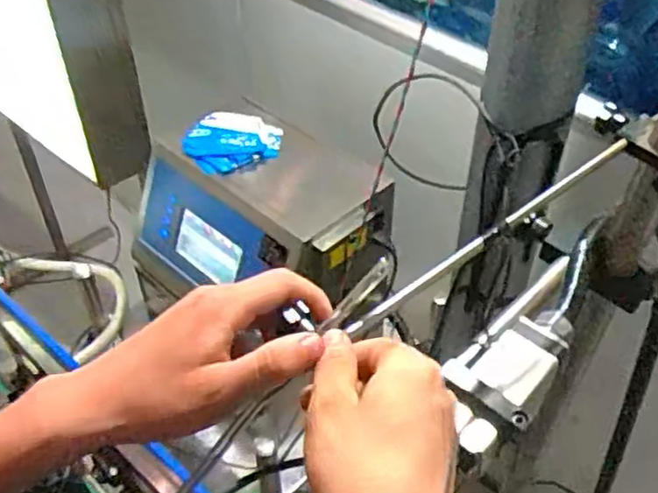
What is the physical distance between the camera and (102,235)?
2458 millimetres

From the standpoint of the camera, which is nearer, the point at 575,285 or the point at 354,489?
the point at 354,489

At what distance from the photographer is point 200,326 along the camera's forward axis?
34.5 centimetres

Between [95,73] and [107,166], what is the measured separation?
0.208 metres

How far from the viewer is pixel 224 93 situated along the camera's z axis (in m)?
1.784

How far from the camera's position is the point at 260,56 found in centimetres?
159.5

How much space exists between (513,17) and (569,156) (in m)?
0.248

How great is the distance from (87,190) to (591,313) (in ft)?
6.694

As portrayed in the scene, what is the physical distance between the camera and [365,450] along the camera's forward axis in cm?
29.3

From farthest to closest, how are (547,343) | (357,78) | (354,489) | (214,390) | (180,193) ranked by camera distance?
(357,78)
(180,193)
(547,343)
(214,390)
(354,489)

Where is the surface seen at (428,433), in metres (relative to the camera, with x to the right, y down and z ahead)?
(0.043, 0.082, 0.298)

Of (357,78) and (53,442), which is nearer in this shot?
(53,442)

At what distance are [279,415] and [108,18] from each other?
0.765 metres

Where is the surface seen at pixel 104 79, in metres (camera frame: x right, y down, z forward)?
(-0.419, -0.313, 1.316)

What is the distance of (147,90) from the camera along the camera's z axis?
1.835 m

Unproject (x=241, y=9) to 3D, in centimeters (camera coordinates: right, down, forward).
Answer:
(-18.8, -51.1, 150.6)

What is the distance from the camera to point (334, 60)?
55.31 inches

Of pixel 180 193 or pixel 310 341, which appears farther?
pixel 180 193

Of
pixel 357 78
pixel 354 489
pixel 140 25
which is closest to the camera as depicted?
pixel 354 489

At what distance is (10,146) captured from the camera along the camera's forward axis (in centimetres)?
237.4

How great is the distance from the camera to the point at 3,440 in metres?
0.335

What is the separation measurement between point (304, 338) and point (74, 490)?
2.505 ft

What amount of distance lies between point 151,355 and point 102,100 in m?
1.102
